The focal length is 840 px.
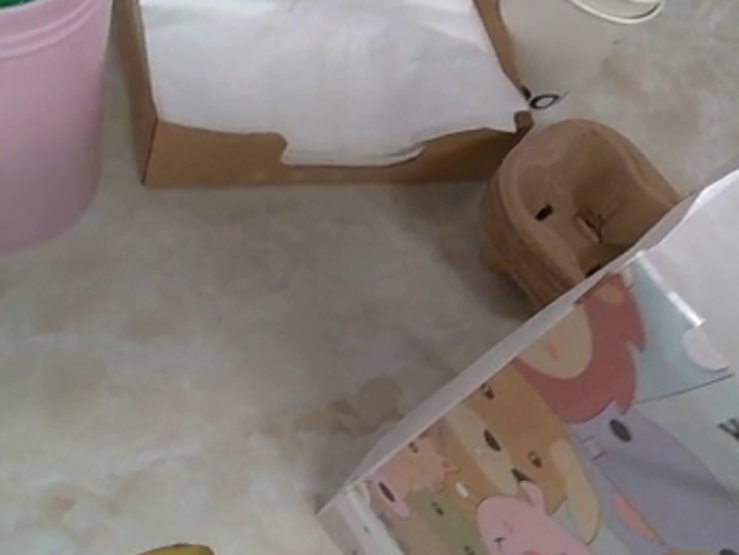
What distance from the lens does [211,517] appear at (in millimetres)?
373

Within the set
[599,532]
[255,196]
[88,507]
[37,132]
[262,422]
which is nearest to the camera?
[599,532]

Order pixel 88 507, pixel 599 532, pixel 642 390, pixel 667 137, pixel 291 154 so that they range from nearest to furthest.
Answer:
pixel 642 390, pixel 599 532, pixel 88 507, pixel 291 154, pixel 667 137

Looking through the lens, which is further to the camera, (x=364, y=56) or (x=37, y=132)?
(x=364, y=56)

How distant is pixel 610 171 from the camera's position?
1.507 ft

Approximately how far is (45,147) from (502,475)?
228 mm

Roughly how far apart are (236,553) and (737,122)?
48.1 centimetres

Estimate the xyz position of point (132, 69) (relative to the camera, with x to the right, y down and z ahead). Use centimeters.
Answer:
(-11.9, -10.5, 43.3)

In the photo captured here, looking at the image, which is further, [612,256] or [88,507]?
[612,256]

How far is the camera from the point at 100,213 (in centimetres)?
42.1

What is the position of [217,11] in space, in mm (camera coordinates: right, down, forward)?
(-78, -137, 440)

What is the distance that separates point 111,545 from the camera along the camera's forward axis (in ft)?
1.17

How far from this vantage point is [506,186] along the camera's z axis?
1.365ft

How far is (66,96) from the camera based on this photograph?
331 millimetres

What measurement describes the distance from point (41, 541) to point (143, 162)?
18.2 cm

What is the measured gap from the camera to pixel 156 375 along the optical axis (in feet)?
1.29

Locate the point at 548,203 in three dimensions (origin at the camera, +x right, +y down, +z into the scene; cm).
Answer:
(10.3, -4.2, 47.2)

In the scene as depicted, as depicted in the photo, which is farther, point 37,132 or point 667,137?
point 667,137

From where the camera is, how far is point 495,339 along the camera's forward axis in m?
0.46

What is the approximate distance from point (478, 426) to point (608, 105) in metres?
0.40

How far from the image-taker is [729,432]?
0.518ft

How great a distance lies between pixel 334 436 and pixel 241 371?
0.181 feet

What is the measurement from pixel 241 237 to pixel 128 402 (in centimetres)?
10.4
